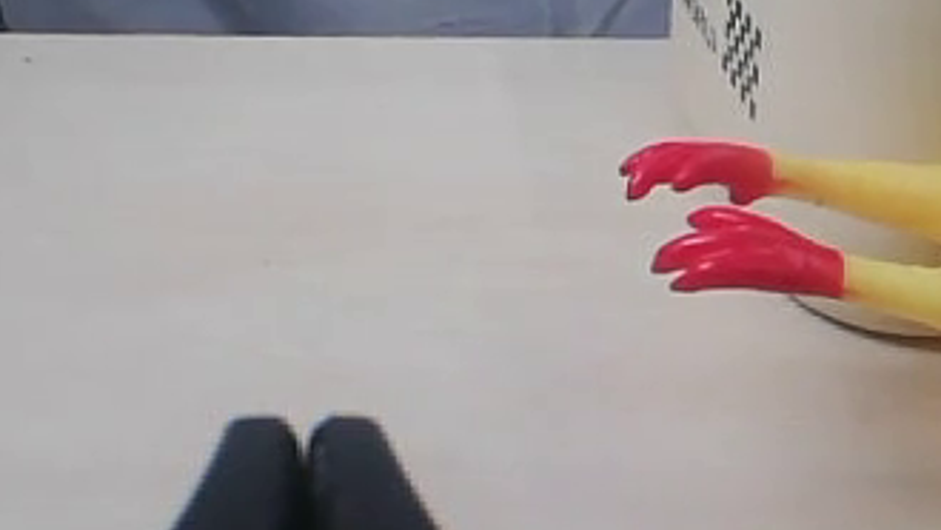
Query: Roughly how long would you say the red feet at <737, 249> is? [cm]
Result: 4.2
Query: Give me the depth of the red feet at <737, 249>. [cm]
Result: 35.4
